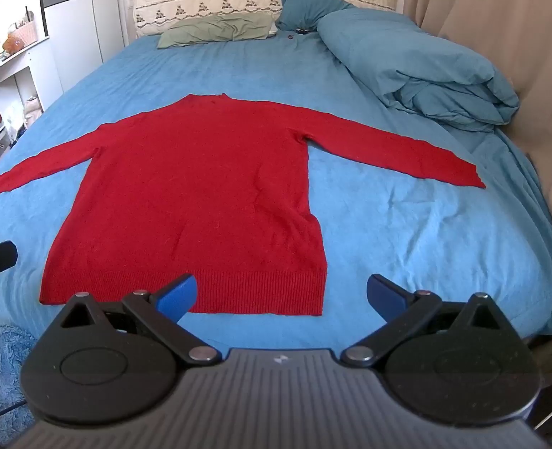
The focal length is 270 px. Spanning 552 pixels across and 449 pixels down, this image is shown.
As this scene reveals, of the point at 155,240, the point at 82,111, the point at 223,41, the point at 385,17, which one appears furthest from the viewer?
the point at 223,41

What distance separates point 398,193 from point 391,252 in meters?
0.137

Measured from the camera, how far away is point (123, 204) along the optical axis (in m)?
0.378

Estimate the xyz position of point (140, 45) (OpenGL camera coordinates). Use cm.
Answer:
(-89.3, 116.6, -127.7)

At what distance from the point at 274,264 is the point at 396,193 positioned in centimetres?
25.6

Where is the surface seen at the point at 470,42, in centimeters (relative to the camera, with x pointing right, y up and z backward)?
(76.9, 72.1, -64.3)

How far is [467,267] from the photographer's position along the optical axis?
12.68 inches

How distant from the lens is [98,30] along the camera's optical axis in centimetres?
102.4

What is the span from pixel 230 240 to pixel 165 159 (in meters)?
0.242

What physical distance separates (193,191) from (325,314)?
0.885 ft

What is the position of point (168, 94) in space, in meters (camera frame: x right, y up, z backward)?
(-0.351, 0.419, -0.737)

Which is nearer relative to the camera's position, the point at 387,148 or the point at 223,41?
the point at 387,148

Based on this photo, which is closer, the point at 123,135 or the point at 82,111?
the point at 123,135

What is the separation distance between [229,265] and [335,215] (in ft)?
0.577

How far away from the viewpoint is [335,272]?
0.328 m

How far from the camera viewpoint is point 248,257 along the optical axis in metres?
0.329

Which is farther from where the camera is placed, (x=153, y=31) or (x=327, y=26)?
(x=153, y=31)

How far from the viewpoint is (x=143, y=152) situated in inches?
19.07

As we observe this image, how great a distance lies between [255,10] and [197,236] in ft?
5.445

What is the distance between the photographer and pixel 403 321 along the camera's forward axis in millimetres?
70

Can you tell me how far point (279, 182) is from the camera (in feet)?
1.419

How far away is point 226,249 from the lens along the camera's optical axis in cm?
33.6

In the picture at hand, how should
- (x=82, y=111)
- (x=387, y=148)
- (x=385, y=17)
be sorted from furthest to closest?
1. (x=385, y=17)
2. (x=82, y=111)
3. (x=387, y=148)
